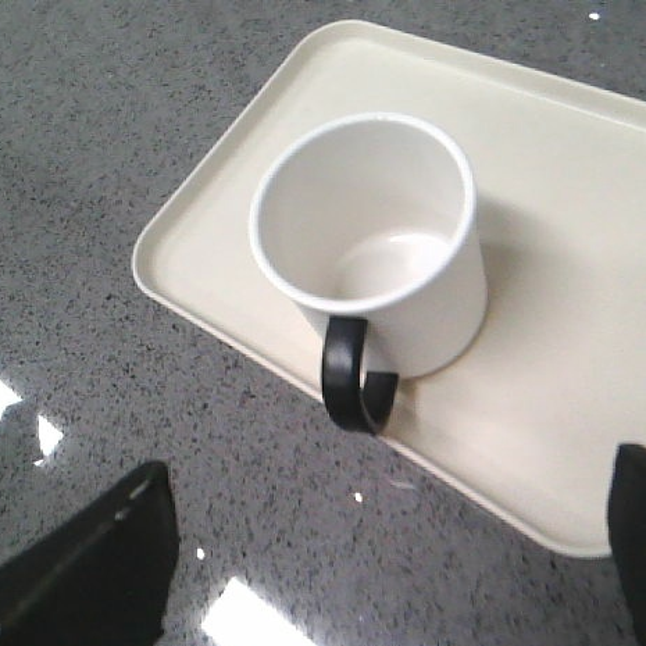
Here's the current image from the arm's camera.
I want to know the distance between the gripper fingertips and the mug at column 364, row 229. about 9.8 in
